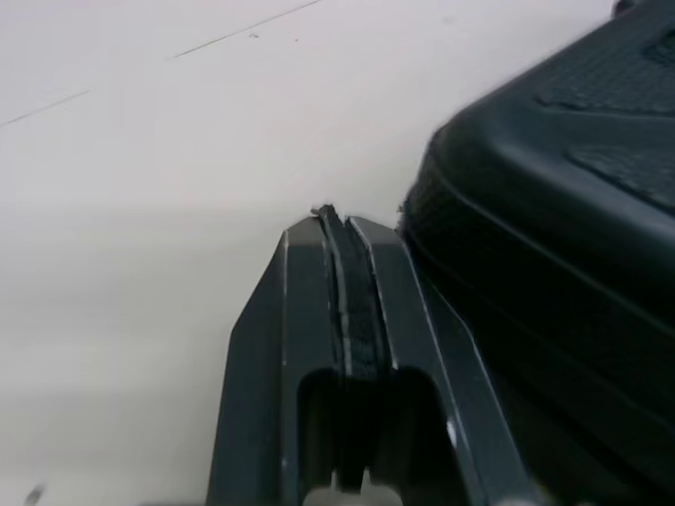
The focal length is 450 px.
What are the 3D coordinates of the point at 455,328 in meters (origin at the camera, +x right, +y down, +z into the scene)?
(0.016, 0.010, 0.061)

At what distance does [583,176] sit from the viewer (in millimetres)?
61

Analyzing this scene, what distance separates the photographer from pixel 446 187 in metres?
0.07

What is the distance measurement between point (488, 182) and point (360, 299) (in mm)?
25

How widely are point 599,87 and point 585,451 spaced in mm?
60

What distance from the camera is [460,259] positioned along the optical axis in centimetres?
7.1

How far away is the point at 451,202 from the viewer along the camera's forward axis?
69 mm

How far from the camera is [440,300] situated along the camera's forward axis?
0.211ft

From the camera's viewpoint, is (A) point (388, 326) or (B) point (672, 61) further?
(B) point (672, 61)

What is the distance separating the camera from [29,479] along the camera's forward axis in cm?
8.8

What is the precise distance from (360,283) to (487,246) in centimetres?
2.0

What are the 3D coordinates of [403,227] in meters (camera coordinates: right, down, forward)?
(0.012, -0.004, 0.079)

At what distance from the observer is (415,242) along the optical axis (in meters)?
0.08

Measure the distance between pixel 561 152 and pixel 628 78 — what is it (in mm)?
29

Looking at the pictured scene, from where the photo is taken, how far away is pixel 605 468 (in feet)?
0.23

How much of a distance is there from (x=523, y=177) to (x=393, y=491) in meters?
0.05

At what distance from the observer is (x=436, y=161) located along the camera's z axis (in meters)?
0.07

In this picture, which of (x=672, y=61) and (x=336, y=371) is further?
(x=672, y=61)

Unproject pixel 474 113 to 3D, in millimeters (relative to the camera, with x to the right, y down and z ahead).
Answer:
(21, -22, 70)
